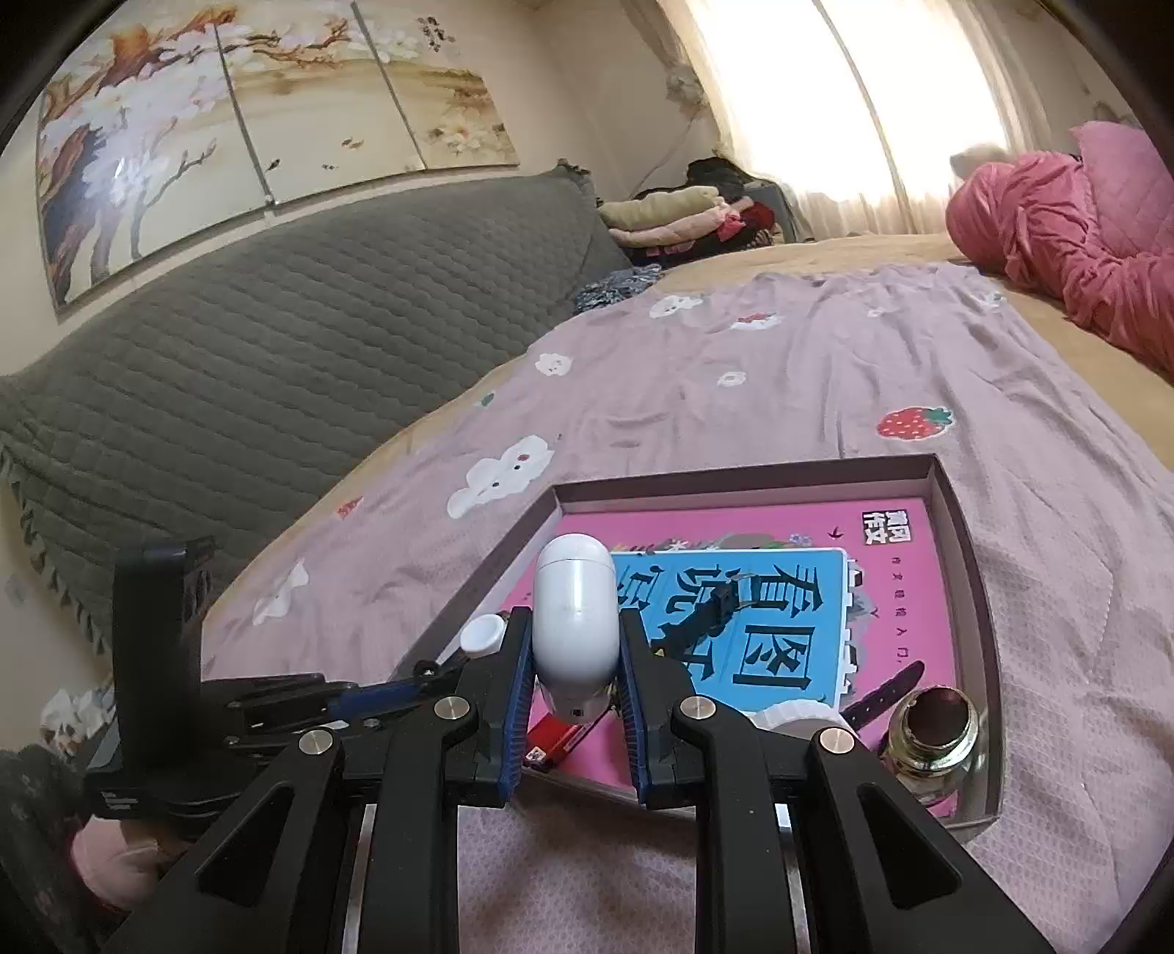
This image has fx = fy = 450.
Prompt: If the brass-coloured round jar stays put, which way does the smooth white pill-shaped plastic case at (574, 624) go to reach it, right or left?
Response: right

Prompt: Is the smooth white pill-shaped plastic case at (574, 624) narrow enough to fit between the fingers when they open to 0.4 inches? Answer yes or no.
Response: No

